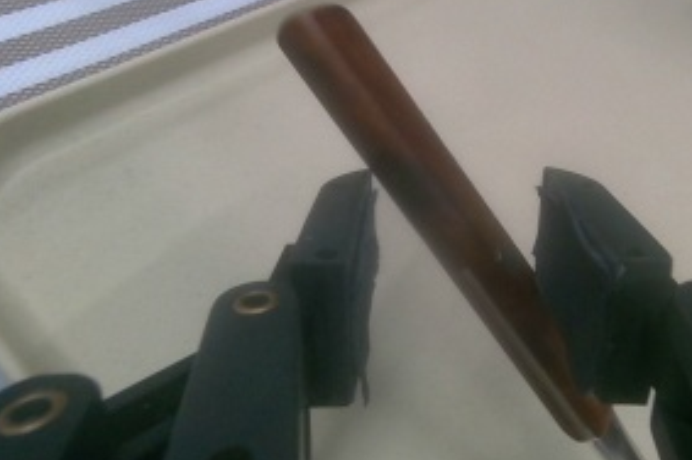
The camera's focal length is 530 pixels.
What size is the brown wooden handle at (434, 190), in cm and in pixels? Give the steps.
Actual size ≈ 9.2 cm
Endpoints: (304, 14), (607, 425)
Apparent size = √((607 − 304)² + (425 − 14)²) = 511 px
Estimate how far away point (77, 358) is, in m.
0.12
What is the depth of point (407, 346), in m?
0.14
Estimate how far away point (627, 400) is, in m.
0.08
